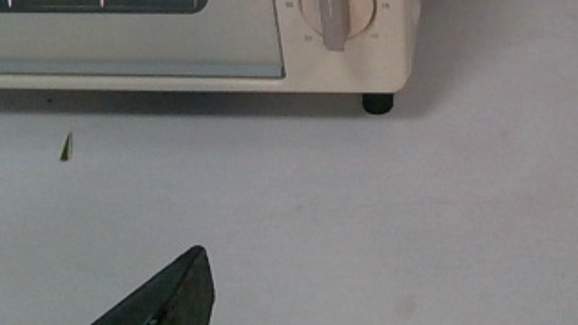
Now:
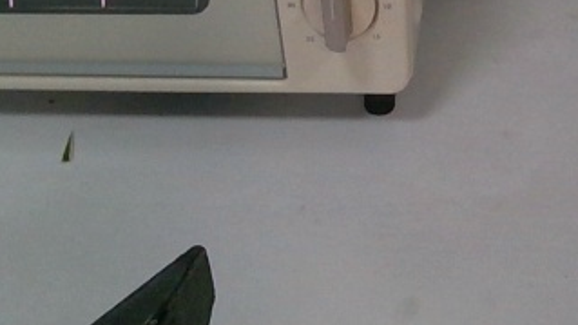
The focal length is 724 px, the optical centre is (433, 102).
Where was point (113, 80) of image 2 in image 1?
[111, 79]
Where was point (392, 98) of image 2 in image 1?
[390, 98]
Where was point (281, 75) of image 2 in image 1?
[279, 74]
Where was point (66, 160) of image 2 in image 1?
[64, 159]
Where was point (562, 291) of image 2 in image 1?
[559, 290]
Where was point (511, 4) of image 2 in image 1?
[510, 4]
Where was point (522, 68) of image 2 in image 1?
[521, 67]
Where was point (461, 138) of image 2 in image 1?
[459, 138]
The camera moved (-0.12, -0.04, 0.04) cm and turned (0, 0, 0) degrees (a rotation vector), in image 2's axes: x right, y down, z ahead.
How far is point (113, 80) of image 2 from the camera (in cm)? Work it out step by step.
In image 1: (111, 79)
Lens distortion: small
Corrected for the turn = (111, 79) rotated by (0, 0, 0) degrees = (111, 79)
Disparity in x = 111 − 113 = -2 px, too small to triangulate
Depth by eye ≈ 37.7 cm
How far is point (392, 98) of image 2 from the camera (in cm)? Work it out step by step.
In image 1: (390, 98)
Lens distortion: small
Corrected for the turn = (390, 98) rotated by (0, 0, 0) degrees = (390, 98)
Disparity in x = 390 − 392 = -2 px, too small to triangulate
Depth by eye ≈ 41.1 cm
